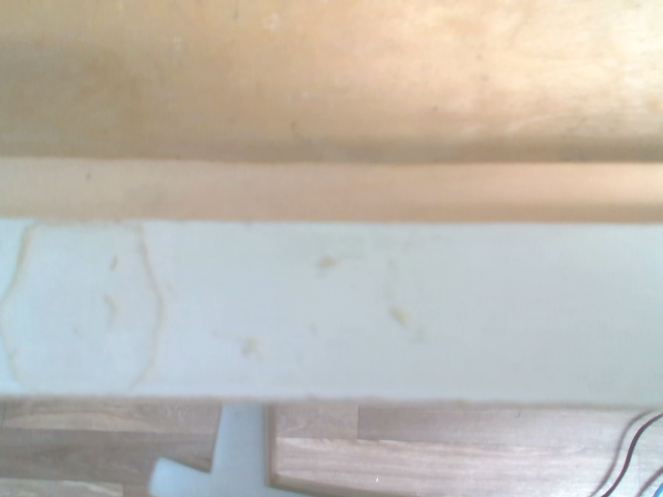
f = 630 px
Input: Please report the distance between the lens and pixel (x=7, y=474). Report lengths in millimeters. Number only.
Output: 882
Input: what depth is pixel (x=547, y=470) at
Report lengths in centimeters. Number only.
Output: 86.1
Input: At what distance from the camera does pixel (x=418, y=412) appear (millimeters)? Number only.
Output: 880
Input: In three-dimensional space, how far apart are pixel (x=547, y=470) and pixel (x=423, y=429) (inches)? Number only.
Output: 6.9
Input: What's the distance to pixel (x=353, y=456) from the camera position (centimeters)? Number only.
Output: 87.2
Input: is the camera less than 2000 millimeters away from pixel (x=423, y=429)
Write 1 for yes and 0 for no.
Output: 1
